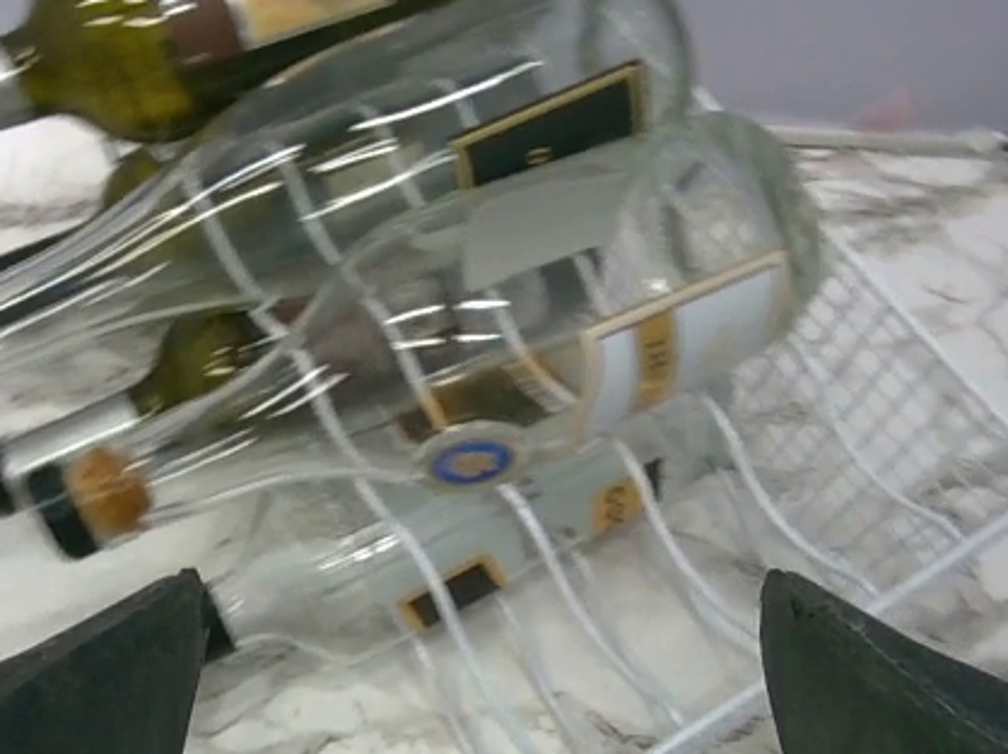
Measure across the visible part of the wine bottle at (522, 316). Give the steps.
Actual span: about 25.2 cm
Endpoints: (57, 540), (800, 183)
Span in pixels = sqrt((800 - 57)^2 + (540 - 183)^2) = 824 px
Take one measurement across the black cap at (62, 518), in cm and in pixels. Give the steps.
Actual span: about 2.6 cm
Endpoints: (39, 470), (81, 557)
Span in pixels = sqrt((81 - 39)^2 + (557 - 470)^2) = 97 px
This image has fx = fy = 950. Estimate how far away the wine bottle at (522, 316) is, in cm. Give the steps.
Distance = focal length * actual span / span in pixels = 950 * 25.2 / 824 = 29.1 cm
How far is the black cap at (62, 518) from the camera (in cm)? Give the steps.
Distance = focal length * actual span / span in pixels = 950 * 2.6 / 97 = 25.5 cm
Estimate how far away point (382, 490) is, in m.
0.329
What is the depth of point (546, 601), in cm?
42.6
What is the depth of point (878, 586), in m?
0.447
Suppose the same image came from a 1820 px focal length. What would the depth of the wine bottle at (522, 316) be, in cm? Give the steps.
Distance = focal length * actual span / span in pixels = 1820 * 25.2 / 824 = 55.7 cm
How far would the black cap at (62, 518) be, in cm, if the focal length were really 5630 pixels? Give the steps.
Distance = focal length * actual span / span in pixels = 5630 * 2.6 / 97 = 150.9 cm
